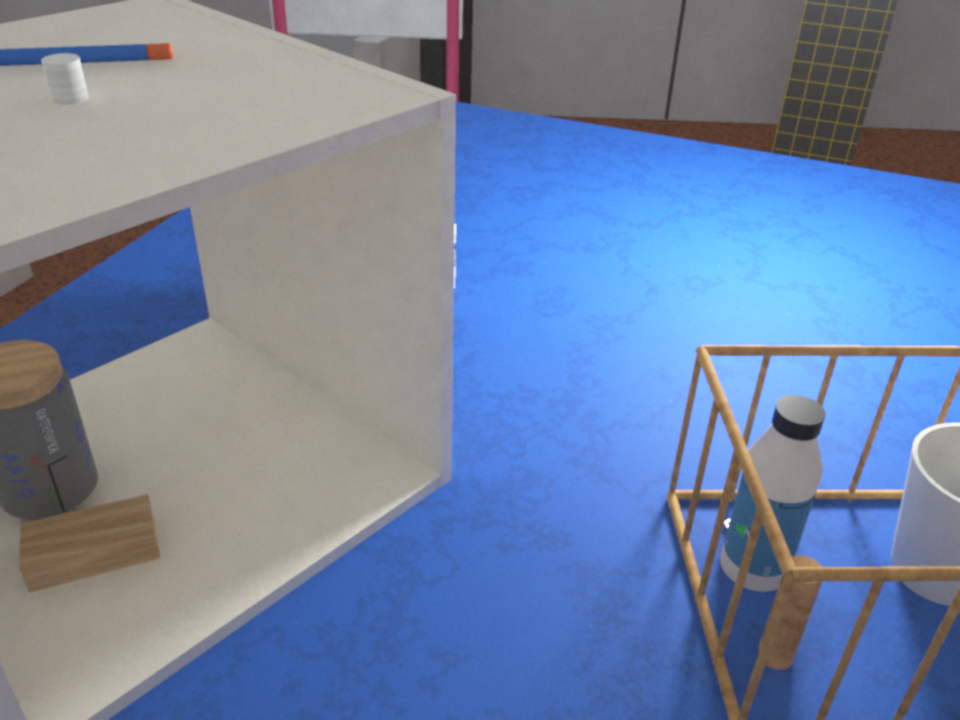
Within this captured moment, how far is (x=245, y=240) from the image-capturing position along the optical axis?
75.2 cm

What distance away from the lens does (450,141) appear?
54.1 centimetres

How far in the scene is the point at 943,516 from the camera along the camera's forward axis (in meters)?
0.573

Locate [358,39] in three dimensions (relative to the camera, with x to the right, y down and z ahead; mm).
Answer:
(-371, -978, 2736)

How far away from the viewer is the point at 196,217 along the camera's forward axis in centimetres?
79.6

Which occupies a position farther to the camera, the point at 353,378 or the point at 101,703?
the point at 353,378

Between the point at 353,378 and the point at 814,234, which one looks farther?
the point at 814,234

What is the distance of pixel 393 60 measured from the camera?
282.9 cm

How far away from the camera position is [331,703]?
54.3 centimetres

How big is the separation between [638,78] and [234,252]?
2764 mm

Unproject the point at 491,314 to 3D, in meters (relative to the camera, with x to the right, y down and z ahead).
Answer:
(0.012, -0.046, 0.904)

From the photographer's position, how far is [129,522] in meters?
0.613

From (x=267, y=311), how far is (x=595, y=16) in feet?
8.830

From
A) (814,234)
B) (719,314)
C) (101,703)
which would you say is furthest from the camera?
(814,234)

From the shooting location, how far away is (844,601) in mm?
617

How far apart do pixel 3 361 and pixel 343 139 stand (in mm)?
301
